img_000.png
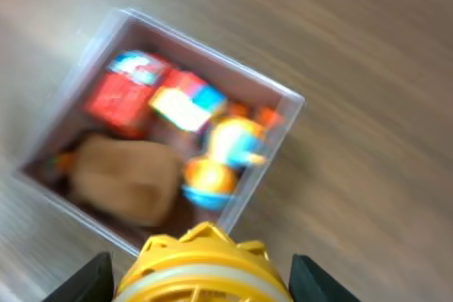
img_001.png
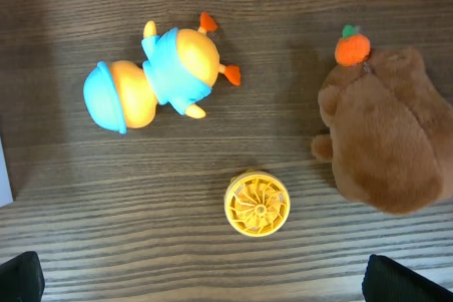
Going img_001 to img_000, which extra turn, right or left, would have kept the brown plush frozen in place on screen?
Left
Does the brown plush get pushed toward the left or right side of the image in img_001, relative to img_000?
Right
